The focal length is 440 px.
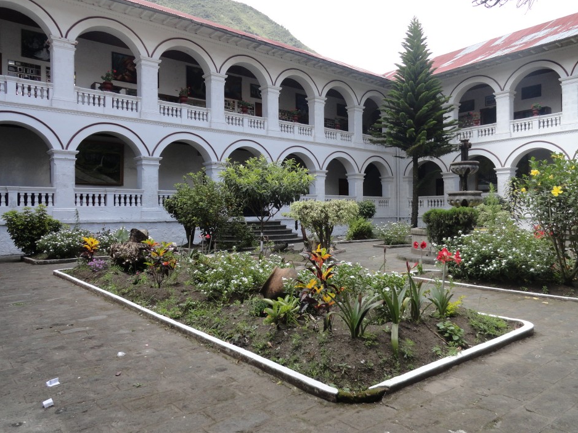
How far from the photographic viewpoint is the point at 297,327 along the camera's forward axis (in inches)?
170

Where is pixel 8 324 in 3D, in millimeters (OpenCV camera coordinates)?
(-3348, 1293, 5295)

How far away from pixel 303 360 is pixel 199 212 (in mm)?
7831

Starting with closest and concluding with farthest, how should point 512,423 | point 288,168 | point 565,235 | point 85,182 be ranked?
point 512,423 < point 565,235 < point 288,168 < point 85,182

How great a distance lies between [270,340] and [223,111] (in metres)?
14.7

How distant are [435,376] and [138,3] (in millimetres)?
15543

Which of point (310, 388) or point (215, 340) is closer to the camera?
point (310, 388)

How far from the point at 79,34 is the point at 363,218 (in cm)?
1274

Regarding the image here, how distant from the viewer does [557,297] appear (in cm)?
654

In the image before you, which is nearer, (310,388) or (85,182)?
(310,388)

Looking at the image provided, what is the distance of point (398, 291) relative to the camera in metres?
4.90

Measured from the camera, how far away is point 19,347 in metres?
4.44

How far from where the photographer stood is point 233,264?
21.1 ft

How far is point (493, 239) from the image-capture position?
783 cm

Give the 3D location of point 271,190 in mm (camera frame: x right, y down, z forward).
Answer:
(-465, -687, 11616)

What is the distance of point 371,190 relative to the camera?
2743cm

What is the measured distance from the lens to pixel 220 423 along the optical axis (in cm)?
286

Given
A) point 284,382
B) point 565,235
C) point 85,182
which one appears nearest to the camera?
point 284,382

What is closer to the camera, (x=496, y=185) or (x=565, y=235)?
(x=565, y=235)

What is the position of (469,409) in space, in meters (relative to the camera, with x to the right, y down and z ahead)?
(1.25, 1.34, 3.03)

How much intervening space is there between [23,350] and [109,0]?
13.5 meters

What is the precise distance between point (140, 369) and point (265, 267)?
2.80m

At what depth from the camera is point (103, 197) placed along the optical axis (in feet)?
48.3
